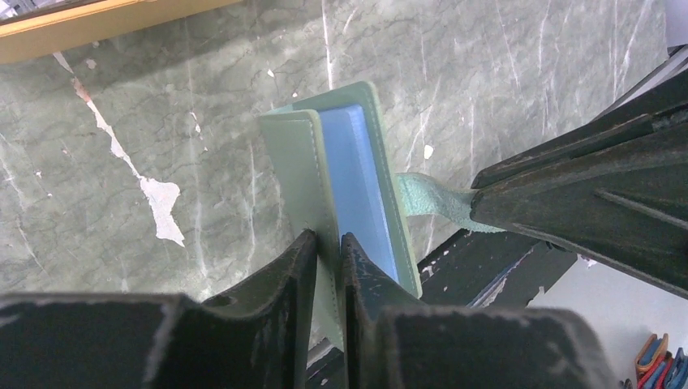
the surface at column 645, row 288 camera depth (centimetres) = 49
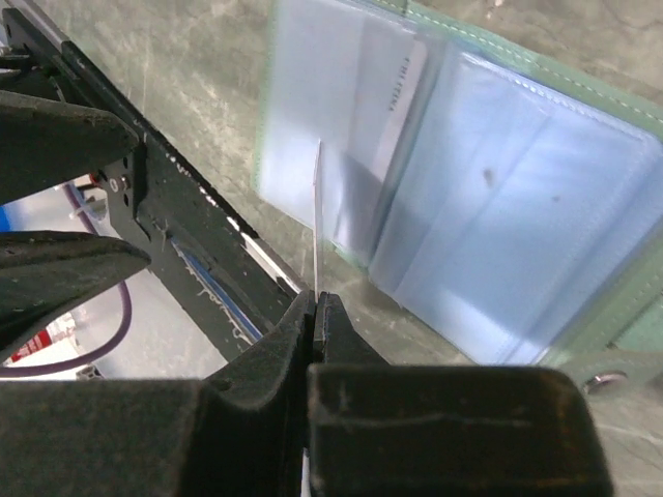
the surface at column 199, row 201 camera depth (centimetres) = 28
